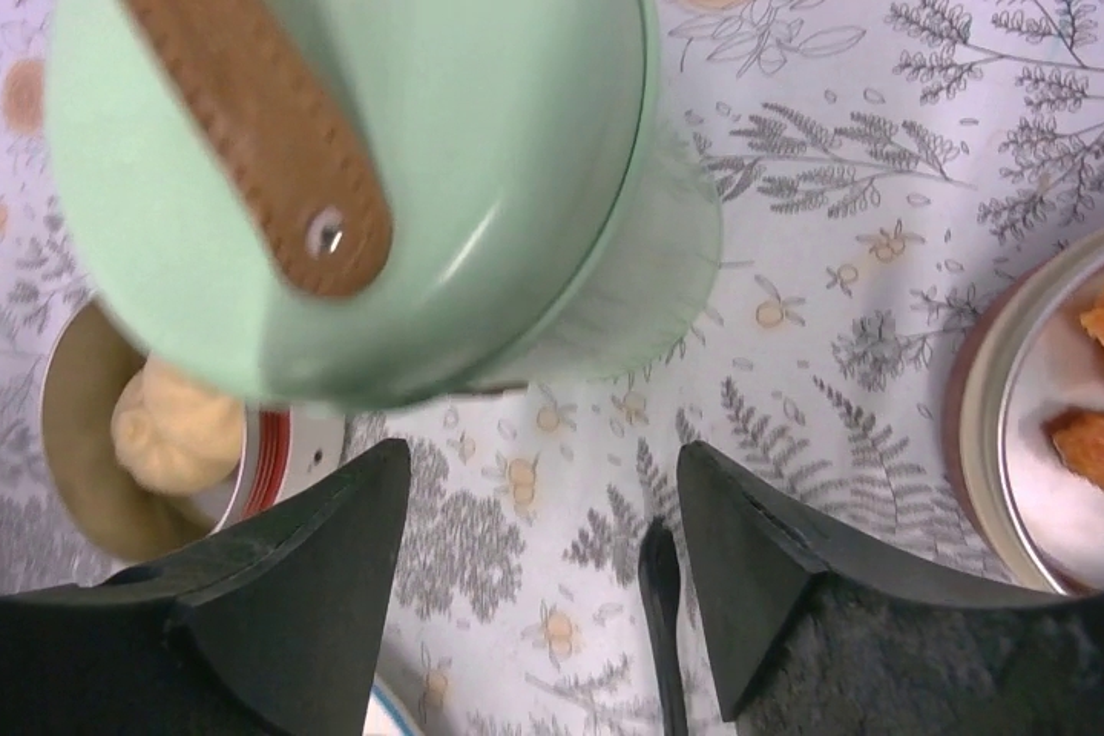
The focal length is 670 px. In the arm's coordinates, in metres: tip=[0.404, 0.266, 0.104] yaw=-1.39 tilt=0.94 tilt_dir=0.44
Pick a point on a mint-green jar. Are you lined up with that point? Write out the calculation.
Mint-green jar: pixel (542, 284)
Spot straight below the gripper: (637, 430)
Error right in the picture ≈ 0.018 m (as if seen from straight overhead; perspective puts the point's pixel left of the landing spot)
Error up in the picture ≈ 0.031 m
Picture right, in the arm's axes = (cos(yaw), sin(yaw)) = (cos(-1.39), sin(-1.39)) = (0.180, -0.984)
Picture up, in the arm's axes = (-sin(yaw), cos(yaw)) = (0.984, 0.180)
Move = error right * picture right + error up * picture up = 0.018 * (0.180, -0.984) + 0.031 * (0.984, 0.180) = (0.034, -0.012) m
Goal = tip + move = (0.404, 0.266) + (0.034, -0.012) = (0.438, 0.254) m
Length of the move = sqrt(0.034^2 + (-0.012)^2) = 0.036 m
Lined up (within 0.02 m)? 0.036 >= 0.02, so no
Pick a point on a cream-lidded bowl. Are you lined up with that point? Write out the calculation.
Cream-lidded bowl: pixel (140, 522)
Spot straight below the gripper: (637, 430)
Error right in the picture ≈ -0.204 m
Error up in the picture ≈ -0.039 m
Picture right, in the arm's axes = (cos(yaw), sin(yaw)) = (cos(-1.39), sin(-1.39)) = (0.180, -0.984)
Picture up, in the arm's axes = (-sin(yaw), cos(yaw)) = (0.984, 0.180)
Move = error right * picture right + error up * picture up = -0.204 * (0.180, -0.984) + (-0.039) * (0.984, 0.180) = (-0.075, 0.194) m
Goal = tip + move = (0.404, 0.266) + (-0.075, 0.194) = (0.329, 0.460) m
Length of the move = sqrt((-0.075)^2 + 0.194^2) = 0.208 m
Lined up (within 0.02 m)? 0.208 >= 0.02, so no
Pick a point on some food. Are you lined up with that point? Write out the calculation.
Food: pixel (172, 471)
Spot straight below the gripper: (637, 430)
Error right in the picture ≈ -0.185 m
Error up in the picture ≈ -0.017 m
Picture right, in the arm's axes = (cos(yaw), sin(yaw)) = (cos(-1.39), sin(-1.39)) = (0.180, -0.984)
Picture up, in the arm's axes = (-sin(yaw), cos(yaw)) = (0.984, 0.180)
Move = error right * picture right + error up * picture up = -0.185 * (0.180, -0.984) + (-0.017) * (0.984, 0.180) = (-0.050, 0.179) m
Goal = tip + move = (0.404, 0.266) + (-0.050, 0.179) = (0.354, 0.445) m
Length of the move = sqrt((-0.050)^2 + 0.179^2) = 0.186 m
Lined up (within 0.02 m)? 0.186 >= 0.02, so no
